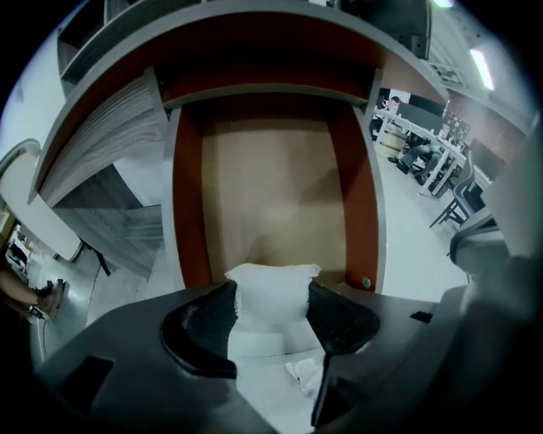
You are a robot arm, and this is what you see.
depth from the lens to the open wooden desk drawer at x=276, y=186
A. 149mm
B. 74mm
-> A
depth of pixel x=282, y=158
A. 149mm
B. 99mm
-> A
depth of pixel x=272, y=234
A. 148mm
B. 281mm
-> A
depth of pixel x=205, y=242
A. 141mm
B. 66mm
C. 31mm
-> A
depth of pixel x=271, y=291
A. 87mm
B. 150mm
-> A
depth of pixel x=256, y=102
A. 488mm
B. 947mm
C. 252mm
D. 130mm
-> D
